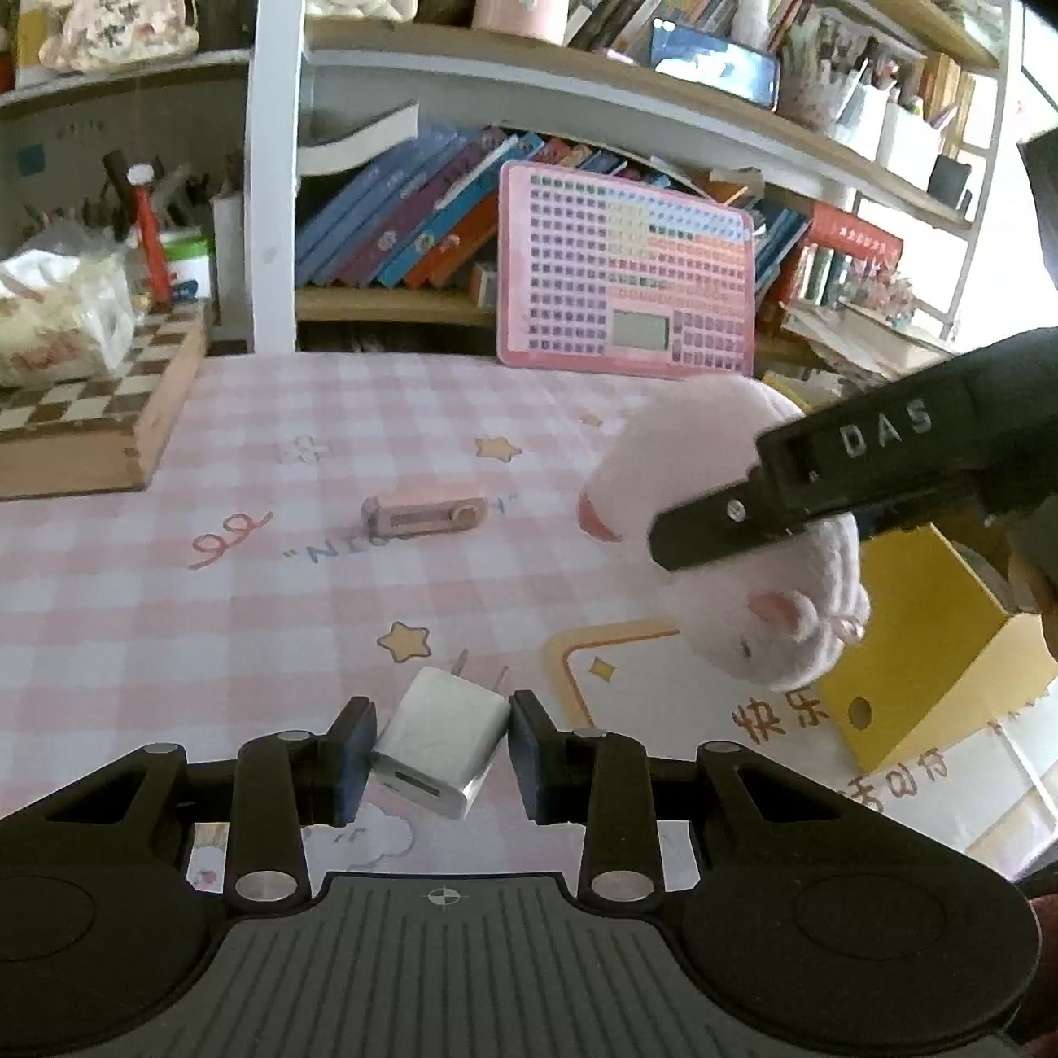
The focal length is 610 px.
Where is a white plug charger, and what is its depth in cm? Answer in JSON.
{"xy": [443, 739], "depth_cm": 13.3}
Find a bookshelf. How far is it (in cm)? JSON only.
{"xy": [396, 220], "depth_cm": 56.3}
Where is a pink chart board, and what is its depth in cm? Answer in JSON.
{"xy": [624, 273], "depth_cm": 56.3}
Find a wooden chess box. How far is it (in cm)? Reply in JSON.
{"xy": [79, 424], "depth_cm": 33.3}
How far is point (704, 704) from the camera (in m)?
0.279
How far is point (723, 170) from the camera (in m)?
0.675
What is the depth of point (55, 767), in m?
0.213
